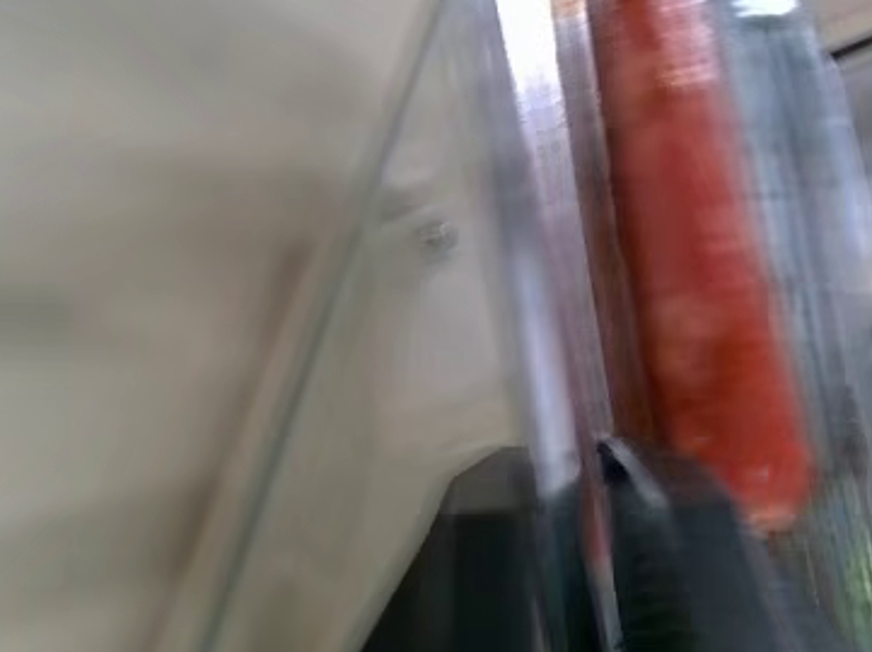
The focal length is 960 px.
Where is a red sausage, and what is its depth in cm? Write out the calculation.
Pixel: (711, 348)
Endpoints: (622, 250), (752, 221)
Span in the image = √((752 - 622)² + (250 - 221)²) = 133 px
True span ≈ 1.6 cm
Distance from the camera = focal length × true span / span in the image = 960 × 1.6 / 133 = 11.5 cm
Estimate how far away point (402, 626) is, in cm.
6.8
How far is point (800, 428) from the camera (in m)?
0.110
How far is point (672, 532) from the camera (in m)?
0.072
